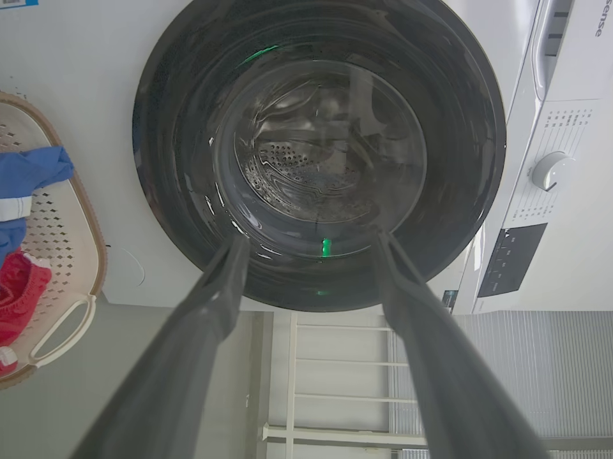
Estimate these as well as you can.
Comparing how far pixel <461, 246> and pixel <30, 405> are from the camera, the nearer is pixel <461, 246>.
From where the picture was taken, pixel <126, 302> is about 673mm away.
The camera sees pixel <182, 257> at a depth of 578mm.
Weighing pixel <255, 25> against pixel <481, 231> for camera distance, the nearer is pixel <255, 25>.
